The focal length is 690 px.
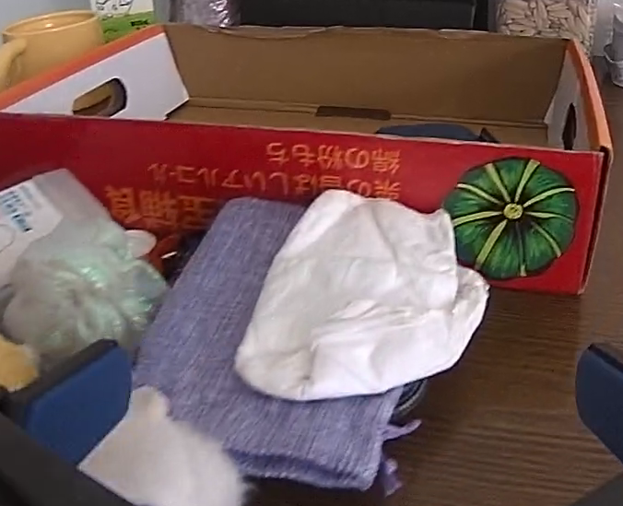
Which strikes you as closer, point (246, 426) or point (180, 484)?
point (180, 484)

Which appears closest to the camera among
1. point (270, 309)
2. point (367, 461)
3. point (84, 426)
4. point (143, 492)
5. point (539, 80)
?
point (84, 426)

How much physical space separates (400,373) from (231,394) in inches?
2.10

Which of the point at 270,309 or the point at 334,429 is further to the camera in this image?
the point at 270,309

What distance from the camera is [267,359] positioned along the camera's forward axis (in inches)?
8.50

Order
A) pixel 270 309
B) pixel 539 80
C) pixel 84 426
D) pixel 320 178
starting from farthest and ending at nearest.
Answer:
1. pixel 539 80
2. pixel 320 178
3. pixel 270 309
4. pixel 84 426

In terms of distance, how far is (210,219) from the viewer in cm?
32.8

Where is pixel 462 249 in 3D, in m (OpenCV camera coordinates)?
(0.066, -0.001, 0.296)

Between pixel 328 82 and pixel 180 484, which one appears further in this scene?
pixel 328 82

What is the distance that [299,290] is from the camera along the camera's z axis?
0.243 meters

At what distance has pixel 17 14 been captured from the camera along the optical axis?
96.9 cm

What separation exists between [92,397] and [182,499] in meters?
0.059

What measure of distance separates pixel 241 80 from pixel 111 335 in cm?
33.6

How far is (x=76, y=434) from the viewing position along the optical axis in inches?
4.23

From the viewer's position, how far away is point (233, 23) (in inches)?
29.39

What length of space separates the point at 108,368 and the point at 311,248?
0.155 meters

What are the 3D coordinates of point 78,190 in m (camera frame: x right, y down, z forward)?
(-0.108, -0.027, 0.306)

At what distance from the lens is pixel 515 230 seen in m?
0.284

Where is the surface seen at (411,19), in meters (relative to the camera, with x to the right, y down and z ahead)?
(0.097, -0.229, 0.644)

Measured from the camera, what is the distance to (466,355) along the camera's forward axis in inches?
10.45

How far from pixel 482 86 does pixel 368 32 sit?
92mm

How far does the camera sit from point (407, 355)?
0.711 ft

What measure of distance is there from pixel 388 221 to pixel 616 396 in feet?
0.560
